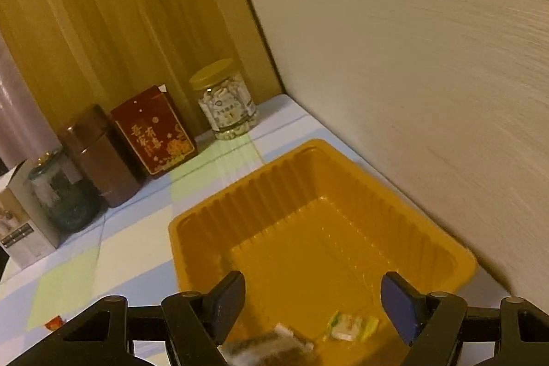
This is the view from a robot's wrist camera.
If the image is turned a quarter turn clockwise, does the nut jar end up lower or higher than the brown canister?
Lower
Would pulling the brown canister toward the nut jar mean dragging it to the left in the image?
No
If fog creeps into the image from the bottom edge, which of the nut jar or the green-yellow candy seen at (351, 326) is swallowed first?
The green-yellow candy
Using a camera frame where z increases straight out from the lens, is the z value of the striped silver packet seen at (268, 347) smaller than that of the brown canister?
Yes
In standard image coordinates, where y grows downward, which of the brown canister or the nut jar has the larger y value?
The brown canister
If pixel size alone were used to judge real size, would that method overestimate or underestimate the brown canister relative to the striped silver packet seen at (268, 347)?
Underestimate
